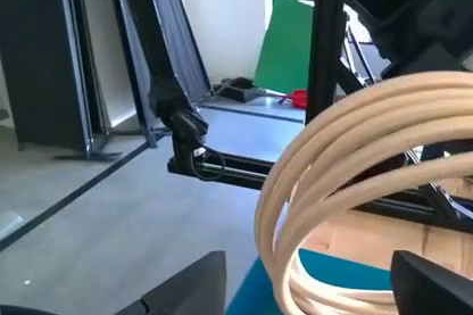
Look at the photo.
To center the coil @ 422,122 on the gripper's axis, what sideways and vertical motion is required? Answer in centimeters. 3.5cm right, then 3.8cm up
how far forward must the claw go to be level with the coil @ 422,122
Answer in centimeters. Roughly 2.5cm
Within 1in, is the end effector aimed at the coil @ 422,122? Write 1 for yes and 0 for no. 0
